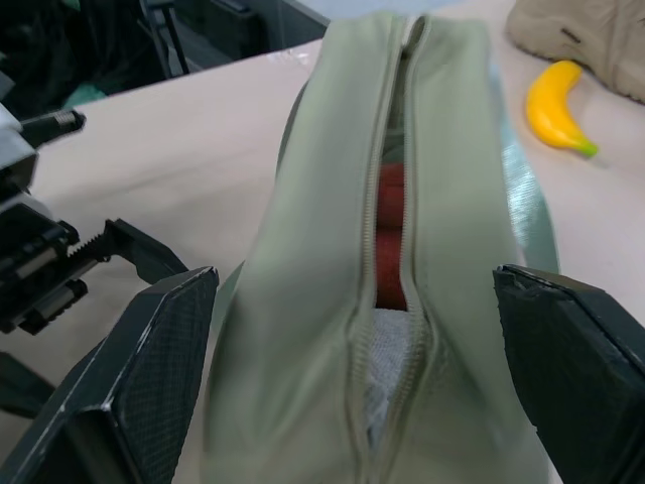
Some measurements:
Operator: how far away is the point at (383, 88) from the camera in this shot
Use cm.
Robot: 14.3 centimetres.
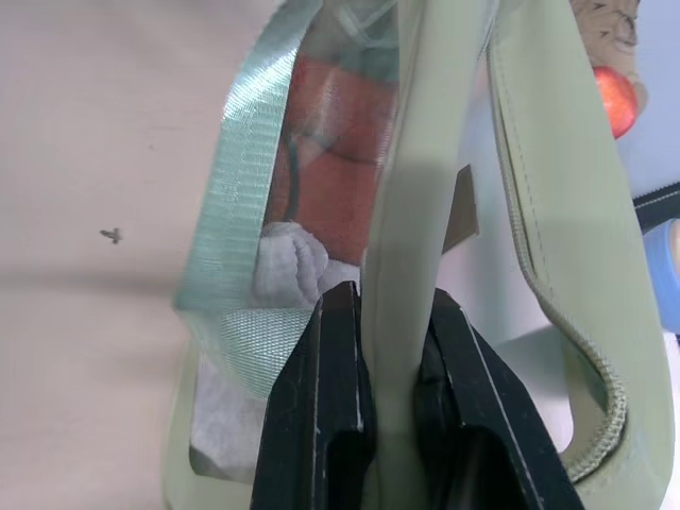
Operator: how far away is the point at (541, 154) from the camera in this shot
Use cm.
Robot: 10.9 centimetres.
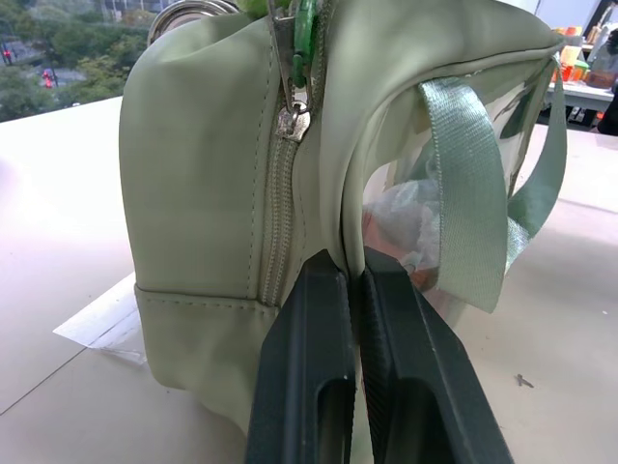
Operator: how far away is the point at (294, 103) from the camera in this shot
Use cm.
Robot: 9.5 centimetres.
